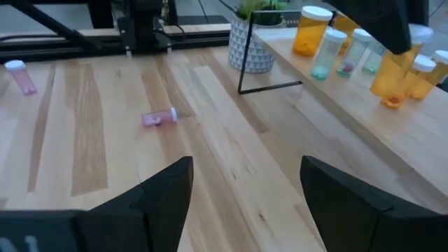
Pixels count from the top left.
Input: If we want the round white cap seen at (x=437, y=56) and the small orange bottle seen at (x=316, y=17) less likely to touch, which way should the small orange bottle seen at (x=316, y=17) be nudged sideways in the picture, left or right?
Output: left
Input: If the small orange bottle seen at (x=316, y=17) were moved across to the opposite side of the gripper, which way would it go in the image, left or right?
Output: left
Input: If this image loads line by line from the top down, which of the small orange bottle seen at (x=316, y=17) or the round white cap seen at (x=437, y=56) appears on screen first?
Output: the small orange bottle
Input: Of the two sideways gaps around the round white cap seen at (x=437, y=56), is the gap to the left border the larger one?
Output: yes
